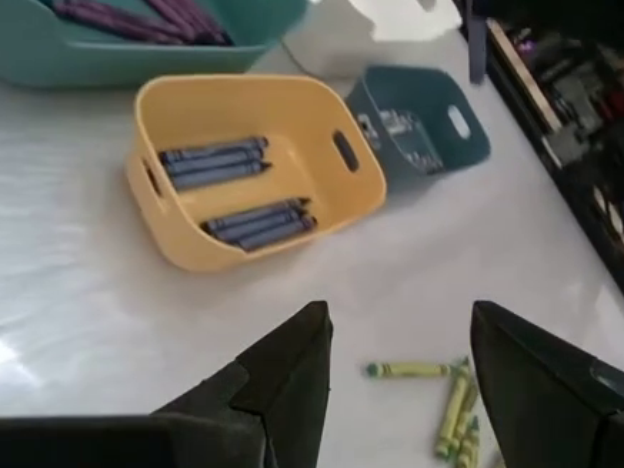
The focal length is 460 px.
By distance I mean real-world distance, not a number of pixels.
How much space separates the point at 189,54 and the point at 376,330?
226 mm

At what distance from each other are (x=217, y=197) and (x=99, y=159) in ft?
0.234

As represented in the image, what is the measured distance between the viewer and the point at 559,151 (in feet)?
2.207

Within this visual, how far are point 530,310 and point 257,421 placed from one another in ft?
1.643

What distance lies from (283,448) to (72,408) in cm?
18.9

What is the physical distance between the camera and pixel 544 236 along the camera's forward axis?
23.21 inches

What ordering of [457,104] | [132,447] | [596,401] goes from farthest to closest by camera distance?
[457,104] → [596,401] → [132,447]

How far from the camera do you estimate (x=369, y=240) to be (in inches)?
15.16

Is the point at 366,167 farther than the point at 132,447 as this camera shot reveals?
Yes

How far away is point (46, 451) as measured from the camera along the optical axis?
0.124 feet

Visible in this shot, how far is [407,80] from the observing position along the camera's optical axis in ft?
1.463

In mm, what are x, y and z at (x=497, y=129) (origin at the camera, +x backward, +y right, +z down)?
(-644, 267, -151)

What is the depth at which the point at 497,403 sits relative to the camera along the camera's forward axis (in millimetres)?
86

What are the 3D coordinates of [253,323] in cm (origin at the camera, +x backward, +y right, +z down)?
(-28.9, -3.5, 5.5)

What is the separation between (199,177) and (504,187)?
0.427 m

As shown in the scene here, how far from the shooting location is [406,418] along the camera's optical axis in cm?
32.4

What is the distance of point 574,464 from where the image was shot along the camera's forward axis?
0.060 meters

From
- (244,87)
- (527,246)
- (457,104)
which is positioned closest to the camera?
(244,87)

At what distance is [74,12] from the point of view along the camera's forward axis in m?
0.302

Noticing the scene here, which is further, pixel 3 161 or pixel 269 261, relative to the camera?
pixel 269 261

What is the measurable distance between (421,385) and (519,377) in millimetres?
291

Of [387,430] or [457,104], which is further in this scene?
[457,104]

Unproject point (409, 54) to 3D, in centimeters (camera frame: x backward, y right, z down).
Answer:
(-48.0, 10.2, -18.8)
